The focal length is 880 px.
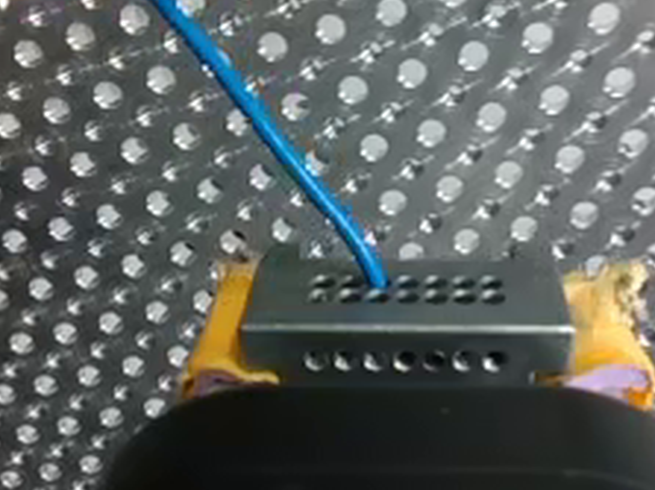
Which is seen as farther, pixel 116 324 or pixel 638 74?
pixel 116 324

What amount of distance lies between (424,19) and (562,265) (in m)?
0.10

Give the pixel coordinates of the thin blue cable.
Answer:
(224,71)

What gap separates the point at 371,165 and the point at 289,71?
4.2 centimetres

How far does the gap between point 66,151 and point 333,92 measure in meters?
0.10

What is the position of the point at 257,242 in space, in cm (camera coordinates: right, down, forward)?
(-2.5, -0.1, 32.4)

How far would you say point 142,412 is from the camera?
361 mm

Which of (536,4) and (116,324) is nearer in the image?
(536,4)

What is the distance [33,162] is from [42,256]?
0.119 ft

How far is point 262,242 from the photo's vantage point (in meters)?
0.32

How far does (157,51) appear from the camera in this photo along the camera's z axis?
0.30 meters

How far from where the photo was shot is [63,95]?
0.31m

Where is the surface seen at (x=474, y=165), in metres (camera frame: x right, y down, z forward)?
(0.051, -0.028, 0.307)

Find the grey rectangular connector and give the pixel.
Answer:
[400,312]

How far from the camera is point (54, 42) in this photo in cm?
30.3

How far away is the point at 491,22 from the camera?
0.28 m

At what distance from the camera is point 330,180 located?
311 mm

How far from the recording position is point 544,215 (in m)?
0.31
